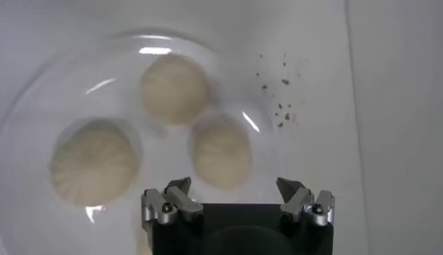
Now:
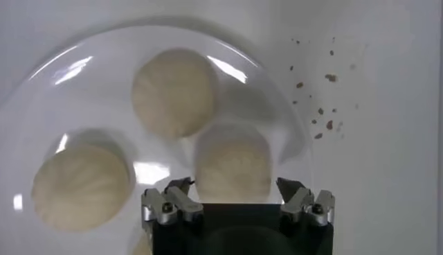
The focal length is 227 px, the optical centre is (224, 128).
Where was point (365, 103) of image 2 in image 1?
[310, 101]
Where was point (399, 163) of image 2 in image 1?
[335, 144]
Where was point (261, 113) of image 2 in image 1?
[239, 106]
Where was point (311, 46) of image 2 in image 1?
[270, 59]
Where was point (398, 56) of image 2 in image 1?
[327, 69]
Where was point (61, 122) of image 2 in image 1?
[74, 112]
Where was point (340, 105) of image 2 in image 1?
[294, 102]
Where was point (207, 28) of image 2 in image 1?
[195, 41]
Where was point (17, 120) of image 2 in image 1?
[34, 108]
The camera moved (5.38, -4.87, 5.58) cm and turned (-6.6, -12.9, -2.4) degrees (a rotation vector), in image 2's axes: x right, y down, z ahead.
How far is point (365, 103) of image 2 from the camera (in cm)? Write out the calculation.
Same point in image 1: (310, 101)
Lens distortion: small
Without the rotation = (310, 101) rotated by (6.6, 12.9, 2.4) degrees = (380, 74)
Parallax in y = 74 - 103 = -29 px
Pixels from centre = 74 - 128 = -54 px
Depth = (focal length * move down - pixels from centre * move ahead) / parallax = (227 * (-4.87) - (-54) * 5.58) / (-29) = (-1105.49 - (-301.32)) / (-29) = -804.17 / (-29) = 27.7 cm
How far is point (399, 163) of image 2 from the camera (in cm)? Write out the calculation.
Same point in image 1: (335, 144)
Lens distortion: small
Without the rotation = (335, 144) rotated by (6.6, 12.9, 2.4) degrees = (407, 125)
Parallax in y = 125 - 163 = -38 px
Pixels from centre = 125 - 128 = -3 px
Depth = (focal length * move down - pixels from centre * move ahead) / parallax = (227 * (-4.87) - (-3) * 5.58) / (-38) = (-1105.49 - (-16.74)) / (-38) = -1088.75 / (-38) = 28.7 cm
